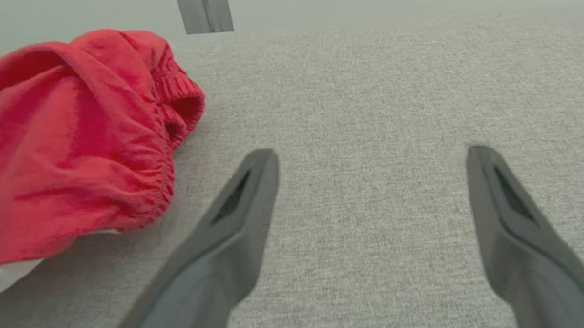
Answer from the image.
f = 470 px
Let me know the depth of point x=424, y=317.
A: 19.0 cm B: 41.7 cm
A
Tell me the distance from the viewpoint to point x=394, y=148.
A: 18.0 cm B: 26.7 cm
B
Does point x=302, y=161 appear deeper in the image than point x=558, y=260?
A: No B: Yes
B
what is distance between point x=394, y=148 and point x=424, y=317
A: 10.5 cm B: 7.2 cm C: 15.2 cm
A
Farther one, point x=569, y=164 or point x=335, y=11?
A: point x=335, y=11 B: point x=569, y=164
A
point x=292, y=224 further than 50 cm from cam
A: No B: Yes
A
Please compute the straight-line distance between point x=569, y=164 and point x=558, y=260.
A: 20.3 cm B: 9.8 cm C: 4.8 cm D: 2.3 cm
A
